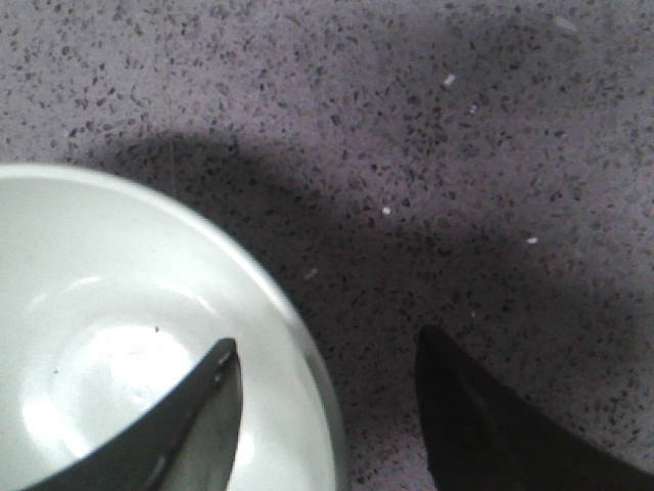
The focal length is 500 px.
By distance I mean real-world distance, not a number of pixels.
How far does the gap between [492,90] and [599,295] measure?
0.228 ft

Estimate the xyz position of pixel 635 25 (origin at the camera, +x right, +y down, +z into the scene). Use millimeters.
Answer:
(94, -63, 152)

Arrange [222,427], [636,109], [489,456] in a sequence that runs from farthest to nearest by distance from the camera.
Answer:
1. [636,109]
2. [222,427]
3. [489,456]

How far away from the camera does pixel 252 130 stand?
0.159m

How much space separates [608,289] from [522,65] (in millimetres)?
72

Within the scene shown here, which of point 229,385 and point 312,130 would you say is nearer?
point 229,385

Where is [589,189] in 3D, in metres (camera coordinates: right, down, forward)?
(0.080, -0.013, 0.153)

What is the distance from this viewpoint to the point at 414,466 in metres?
0.157

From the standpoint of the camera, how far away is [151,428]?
0.255 ft

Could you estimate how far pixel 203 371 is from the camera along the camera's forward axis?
9.5 cm

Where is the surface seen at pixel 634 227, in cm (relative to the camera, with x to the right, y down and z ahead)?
(9.3, -0.2, 15.2)

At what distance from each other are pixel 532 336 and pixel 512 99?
0.236 feet

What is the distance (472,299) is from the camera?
0.155 meters

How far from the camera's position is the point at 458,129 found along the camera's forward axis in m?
0.155

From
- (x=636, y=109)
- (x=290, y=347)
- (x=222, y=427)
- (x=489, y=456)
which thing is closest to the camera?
(x=489, y=456)

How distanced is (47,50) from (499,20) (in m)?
0.142

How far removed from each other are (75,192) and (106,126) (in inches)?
1.66

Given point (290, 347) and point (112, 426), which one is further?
point (112, 426)

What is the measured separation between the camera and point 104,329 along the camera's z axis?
0.162 metres

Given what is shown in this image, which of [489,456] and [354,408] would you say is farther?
[354,408]

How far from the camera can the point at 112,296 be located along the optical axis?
159 mm

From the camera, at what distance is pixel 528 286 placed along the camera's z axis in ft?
0.505

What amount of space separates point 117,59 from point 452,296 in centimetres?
12.9
